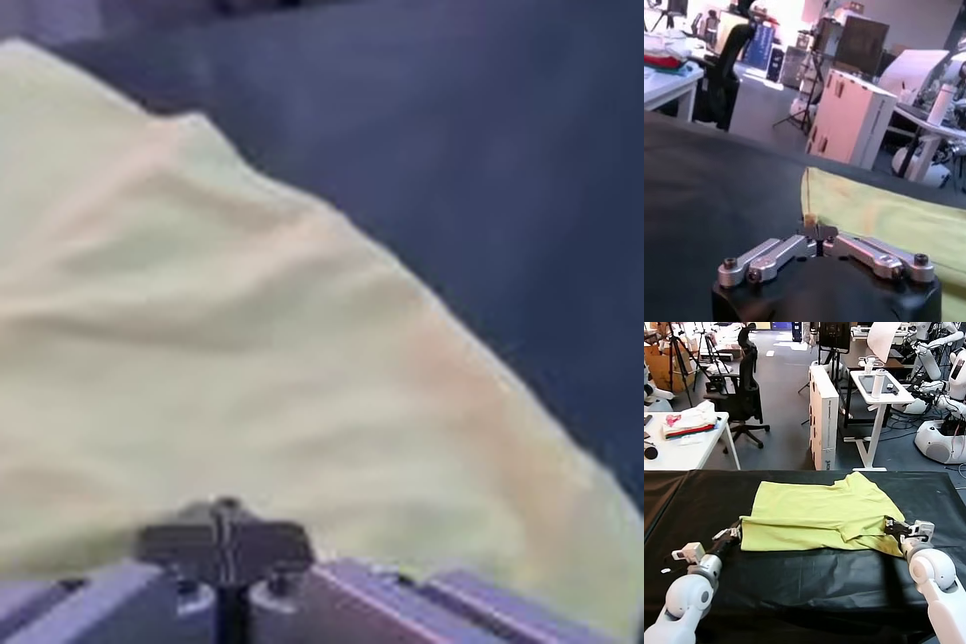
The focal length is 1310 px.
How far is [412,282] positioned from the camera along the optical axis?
335 millimetres

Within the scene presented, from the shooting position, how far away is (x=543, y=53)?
431mm

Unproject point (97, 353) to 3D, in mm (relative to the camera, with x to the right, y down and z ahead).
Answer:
(-57, 8, 326)

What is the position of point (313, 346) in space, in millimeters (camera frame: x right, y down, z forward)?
(-3, 5, 321)

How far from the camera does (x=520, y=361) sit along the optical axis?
0.316 metres

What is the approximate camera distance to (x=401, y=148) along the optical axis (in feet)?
1.295

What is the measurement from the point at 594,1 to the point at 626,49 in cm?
3.8

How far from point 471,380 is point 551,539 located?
0.159 feet

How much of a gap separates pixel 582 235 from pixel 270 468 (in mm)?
116

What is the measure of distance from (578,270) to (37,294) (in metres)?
0.142

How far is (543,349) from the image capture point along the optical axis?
1.047ft

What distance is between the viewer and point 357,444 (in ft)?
0.961

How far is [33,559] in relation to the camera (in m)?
0.276

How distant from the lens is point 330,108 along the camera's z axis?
1.362 feet

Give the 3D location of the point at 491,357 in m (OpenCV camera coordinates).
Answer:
(0.038, 0.008, 0.309)

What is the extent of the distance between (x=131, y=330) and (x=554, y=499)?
116 mm

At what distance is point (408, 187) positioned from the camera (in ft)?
1.237
